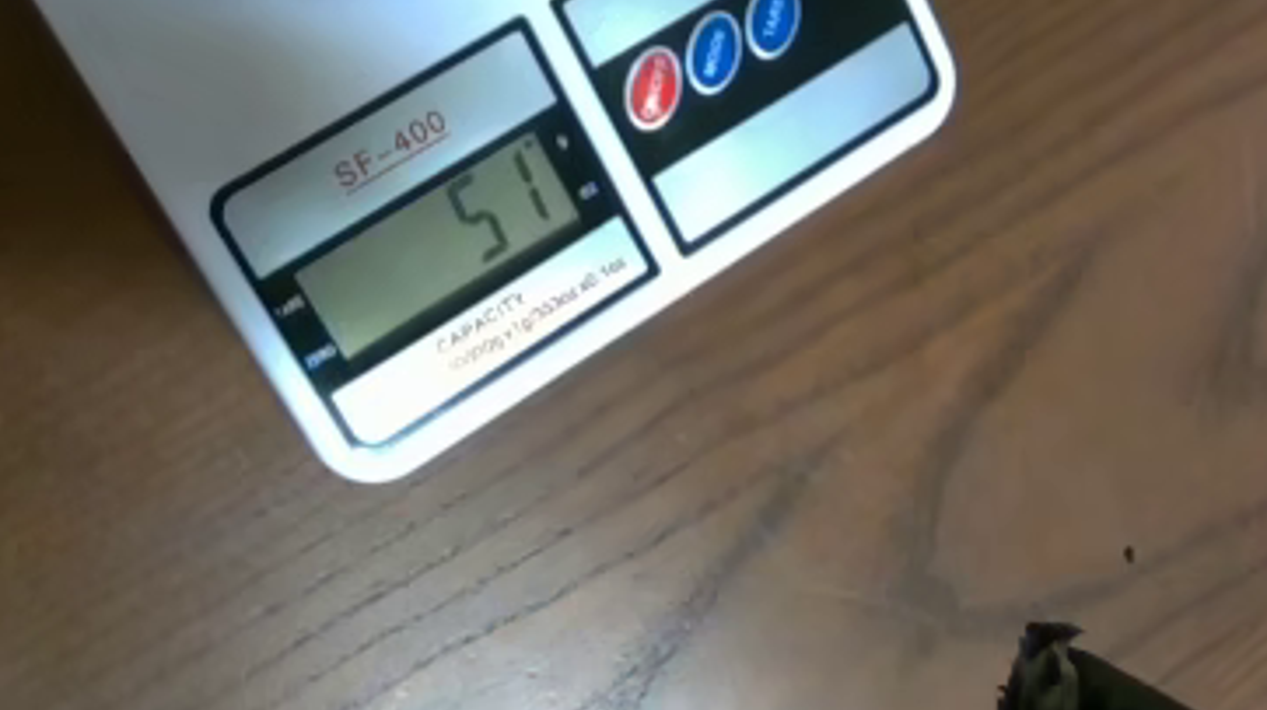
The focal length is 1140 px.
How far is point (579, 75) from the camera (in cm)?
21.4
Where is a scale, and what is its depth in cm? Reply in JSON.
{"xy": [491, 78], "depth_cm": 20.9}
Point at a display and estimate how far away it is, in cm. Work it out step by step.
Position in the image: (484, 218)
Edges: (319, 317), (556, 175)
Size in the image = sqrt((556 - 319)**2 + (317 - 175)**2) = 276 px
True size ~ 5.2 cm
Depth = focal length * true size / size in the image = 1140 * 5.2 / 276 = 21.5 cm
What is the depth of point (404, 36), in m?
0.205
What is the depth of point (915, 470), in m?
0.249
